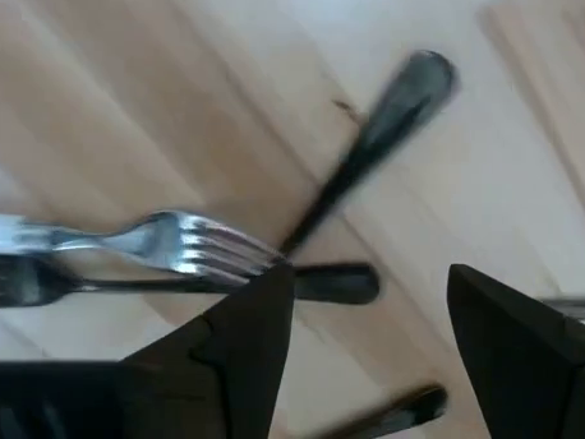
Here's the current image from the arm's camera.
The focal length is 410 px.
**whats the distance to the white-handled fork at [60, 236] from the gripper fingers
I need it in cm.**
10.9

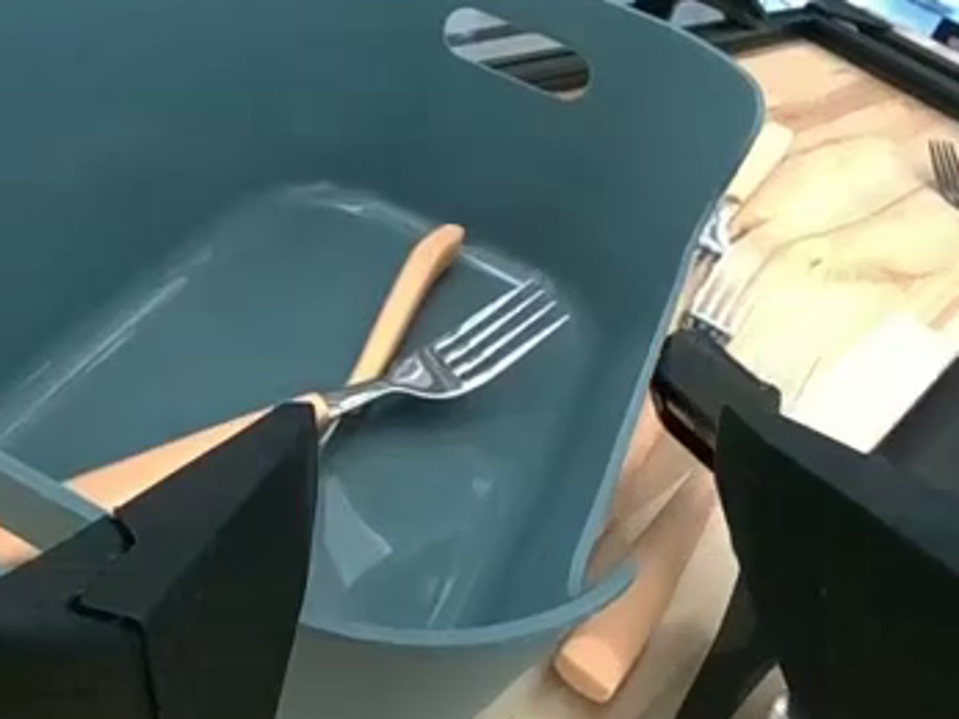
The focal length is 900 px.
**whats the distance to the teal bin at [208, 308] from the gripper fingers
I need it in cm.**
22.2

